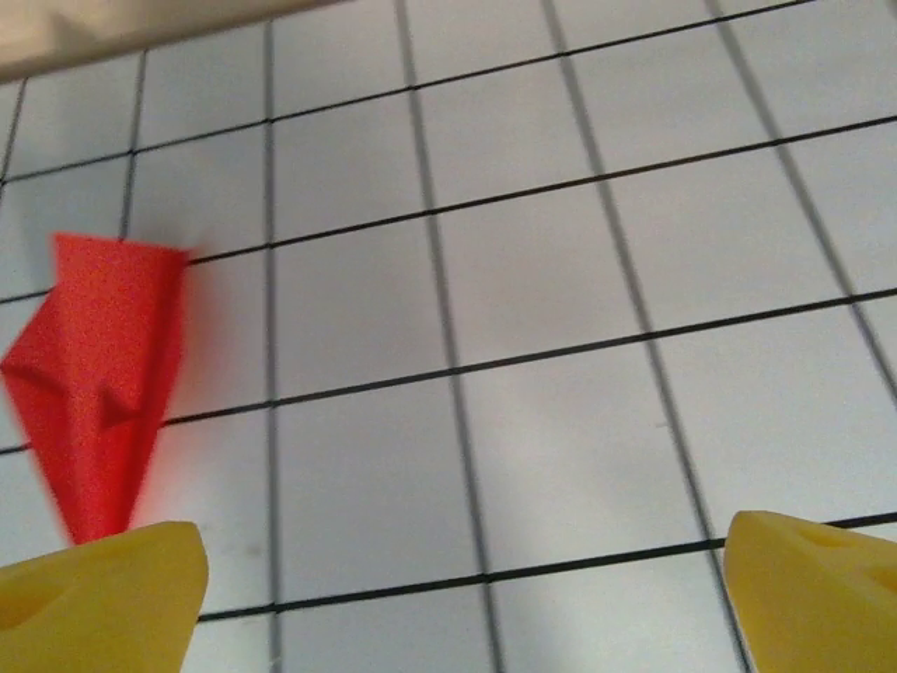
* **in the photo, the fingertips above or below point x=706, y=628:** above
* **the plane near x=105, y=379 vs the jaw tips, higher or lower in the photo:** higher
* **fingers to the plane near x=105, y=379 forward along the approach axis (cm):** 17.7
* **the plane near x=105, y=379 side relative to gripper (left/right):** left
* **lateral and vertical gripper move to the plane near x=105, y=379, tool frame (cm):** left: 18.0 / down: 7.1
